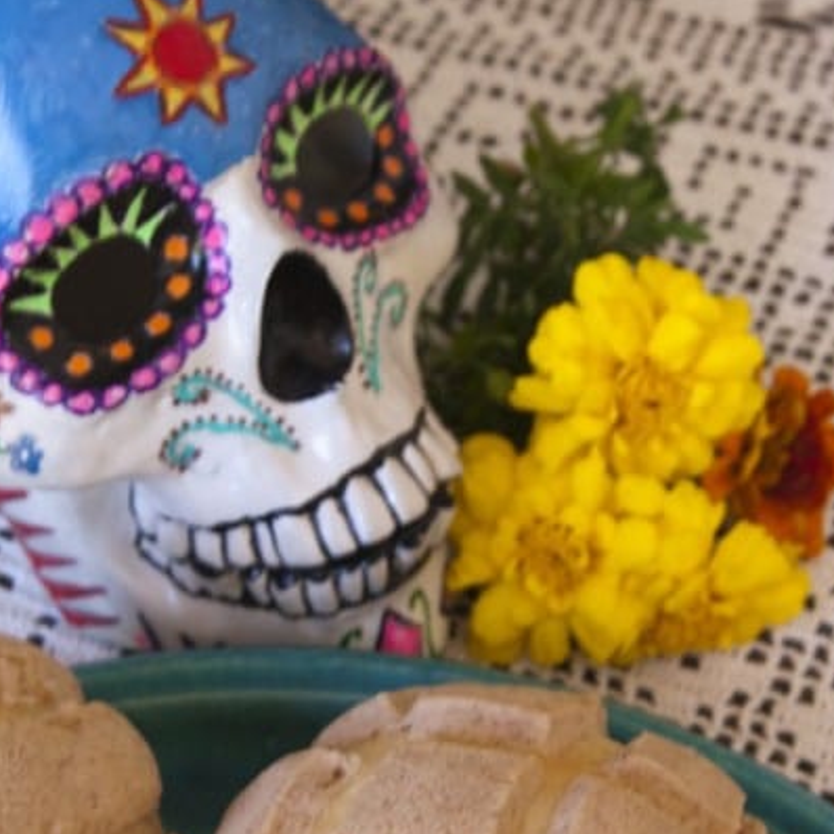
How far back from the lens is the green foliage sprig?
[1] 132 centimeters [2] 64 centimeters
[2]
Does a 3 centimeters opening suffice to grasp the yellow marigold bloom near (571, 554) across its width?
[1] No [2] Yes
[1]
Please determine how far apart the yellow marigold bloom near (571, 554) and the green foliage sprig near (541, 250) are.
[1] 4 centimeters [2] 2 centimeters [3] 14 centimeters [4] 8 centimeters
[4]
